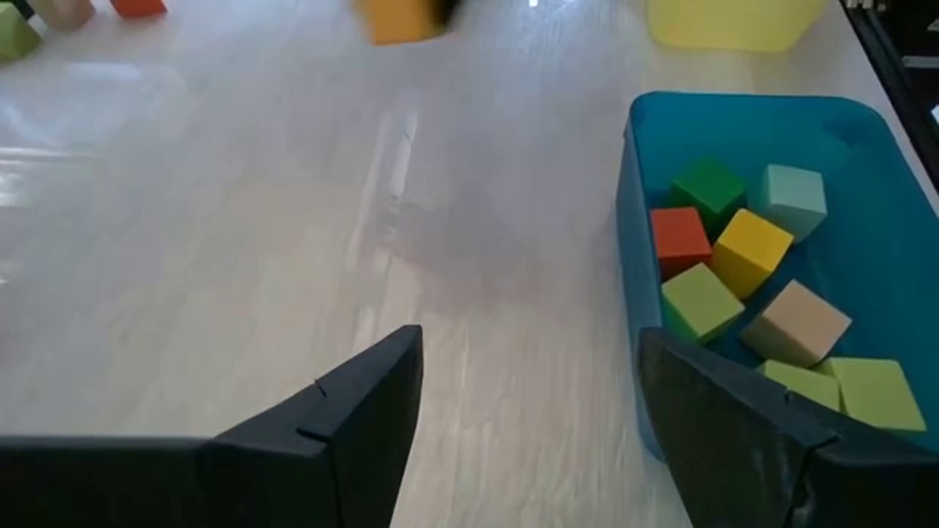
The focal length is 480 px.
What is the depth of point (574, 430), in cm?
22.8
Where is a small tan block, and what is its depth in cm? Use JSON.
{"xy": [794, 332], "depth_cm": 21.4}
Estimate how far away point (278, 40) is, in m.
0.406
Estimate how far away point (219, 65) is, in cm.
38.8
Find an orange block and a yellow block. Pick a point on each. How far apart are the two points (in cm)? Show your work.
Orange block: pixel (682, 247), depth: about 23.9 cm
Yellow block: pixel (751, 247), depth: about 23.6 cm
Offset in the image plane: about 3.4 cm
Depth offset = 23.9 - 23.6 = 0.3 cm
Distance = sqrt(offset in the image plane^2 + depth offset^2) = sqrt(3.4^2 + 0.3^2) = 3.4 cm
